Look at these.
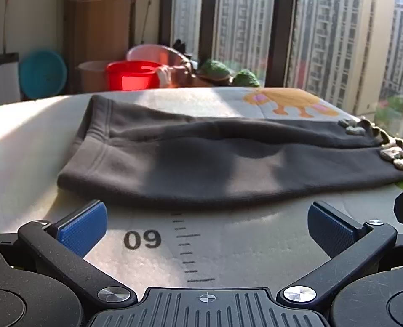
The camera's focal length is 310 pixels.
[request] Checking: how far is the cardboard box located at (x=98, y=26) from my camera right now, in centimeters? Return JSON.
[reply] {"estimate_cm": 192}
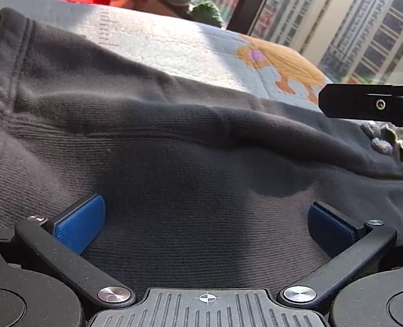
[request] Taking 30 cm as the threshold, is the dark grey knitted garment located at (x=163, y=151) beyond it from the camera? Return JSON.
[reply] {"estimate": false}
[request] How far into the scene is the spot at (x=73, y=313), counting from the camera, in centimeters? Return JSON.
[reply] {"estimate_cm": 6}
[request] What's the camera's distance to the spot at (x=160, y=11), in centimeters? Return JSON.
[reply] {"estimate_cm": 154}
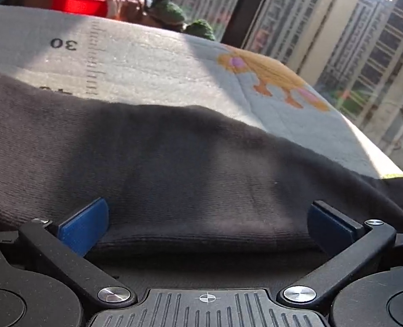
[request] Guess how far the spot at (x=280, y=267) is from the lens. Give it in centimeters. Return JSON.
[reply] {"estimate_cm": 18}
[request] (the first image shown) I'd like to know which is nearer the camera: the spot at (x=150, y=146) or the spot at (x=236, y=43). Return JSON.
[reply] {"estimate": "spot at (x=150, y=146)"}
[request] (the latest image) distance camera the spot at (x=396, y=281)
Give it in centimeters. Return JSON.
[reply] {"estimate_cm": 6}
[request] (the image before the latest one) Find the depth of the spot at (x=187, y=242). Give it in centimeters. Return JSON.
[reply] {"estimate_cm": 16}
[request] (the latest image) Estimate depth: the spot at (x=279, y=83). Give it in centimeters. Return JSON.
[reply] {"estimate_cm": 44}
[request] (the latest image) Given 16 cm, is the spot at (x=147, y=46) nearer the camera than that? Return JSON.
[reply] {"estimate": false}
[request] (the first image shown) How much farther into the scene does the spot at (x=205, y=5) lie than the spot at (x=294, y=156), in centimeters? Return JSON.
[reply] {"estimate_cm": 148}
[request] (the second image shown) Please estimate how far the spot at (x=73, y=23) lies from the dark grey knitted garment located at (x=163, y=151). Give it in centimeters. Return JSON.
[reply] {"estimate_cm": 21}
